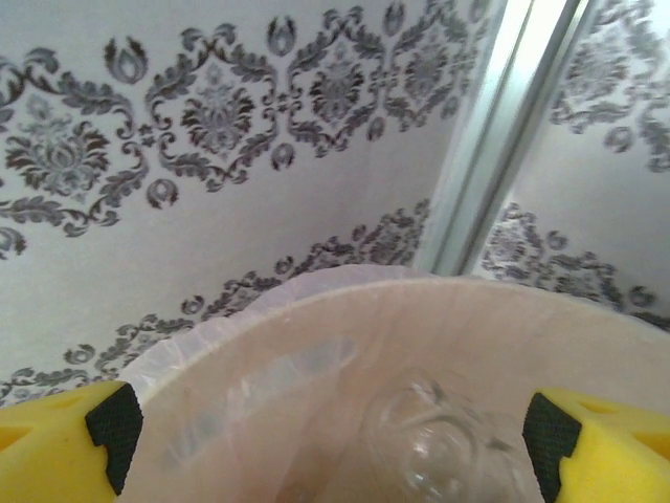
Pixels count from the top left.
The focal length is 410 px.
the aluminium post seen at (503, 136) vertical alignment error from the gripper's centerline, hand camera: up: 1.0 inches
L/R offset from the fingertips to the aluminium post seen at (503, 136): right: 4.3 inches
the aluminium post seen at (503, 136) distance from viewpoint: 10.3 inches
